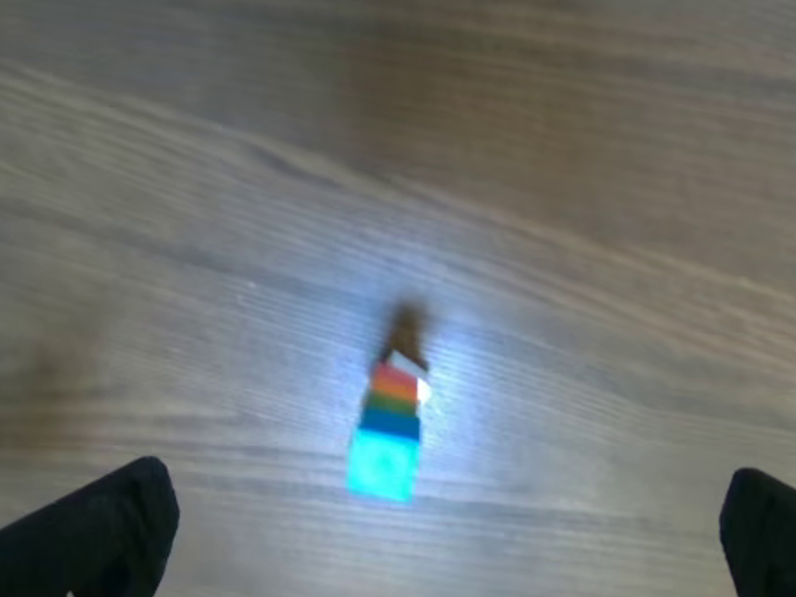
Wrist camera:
> Do you know how wide the blue cube is?
Options: 51 mm | 27 mm | 97 mm
27 mm
> Estimate how far from the lens the blue cube is.
Options: 230 mm | 130 mm
230 mm
